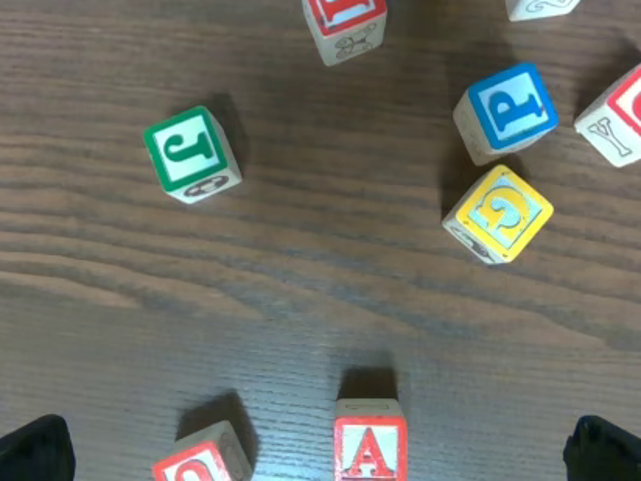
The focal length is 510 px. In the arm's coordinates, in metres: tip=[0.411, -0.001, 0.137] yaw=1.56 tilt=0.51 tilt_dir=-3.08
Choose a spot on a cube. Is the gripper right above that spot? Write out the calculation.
Cube: pixel (369, 450)
Going straight down, the gripper lands at: (324, 354)
Error right in the picture ≈ 0.019 m
Error up in the picture ≈ -0.036 m
Picture right, in the arm's axes = (cos(yaw), sin(yaw)) = (cos(1.56), sin(1.56)) = (0.011, 1.000)
Picture up, in the arm's axes = (-sin(yaw), cos(yaw)) = (-1.000, 0.011)
Move = error right × picture right + error up × picture up = 0.019 × (0.011, 1.000) + (-0.036) × (-1.000, 0.011) = (0.036, 0.019) m
Target = tip + move = (0.411, -0.001) + (0.036, 0.019) = (0.447, 0.018) m
Length of the move = √(0.036² + 0.019²) = 0.041 m
Lined up (within 0.02 m)? 0.041 ≥ 0.02, so no
